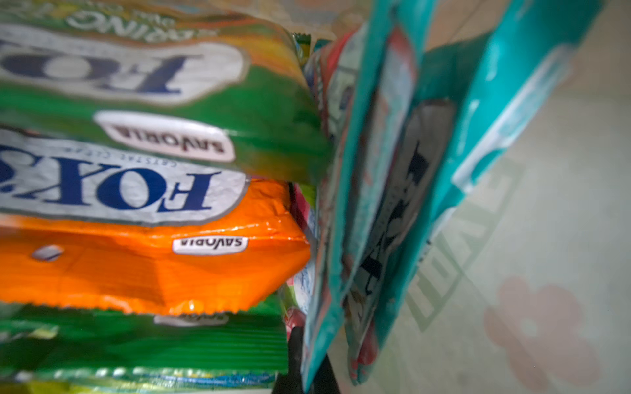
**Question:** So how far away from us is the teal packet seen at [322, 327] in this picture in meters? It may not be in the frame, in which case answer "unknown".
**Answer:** 0.075 m

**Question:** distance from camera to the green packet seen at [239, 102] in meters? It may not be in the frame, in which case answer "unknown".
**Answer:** 0.065 m

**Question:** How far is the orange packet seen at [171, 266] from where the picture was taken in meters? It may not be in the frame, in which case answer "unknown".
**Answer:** 0.091 m

